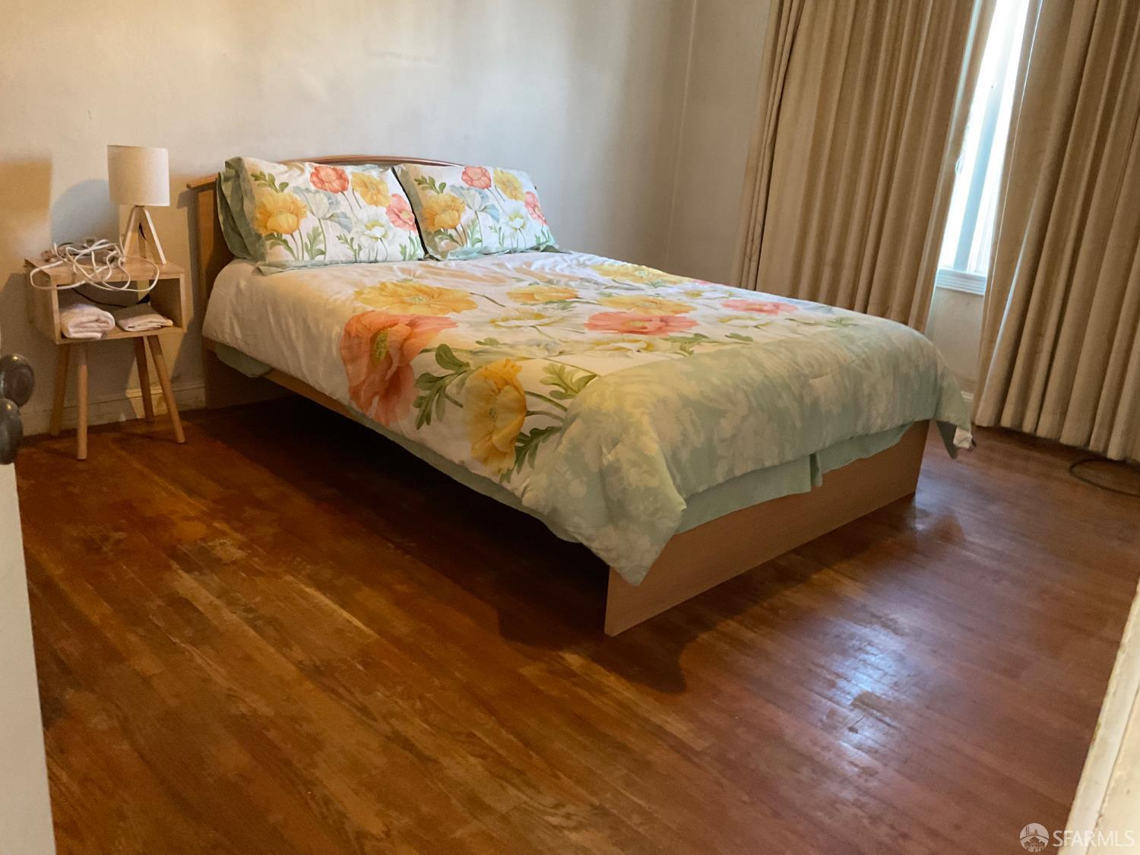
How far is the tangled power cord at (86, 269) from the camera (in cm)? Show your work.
Endpoints: (29, 262), (159, 274)
True size ≈ 40.1 cm
Size in pixels = √((159 − 29)² + (274 − 262)²) = 131 px
Focal length ≈ 950 px
Distance from the camera = focal length × true size ÷ size in pixels = 950 × 40.1 ÷ 131 = 290.8 cm
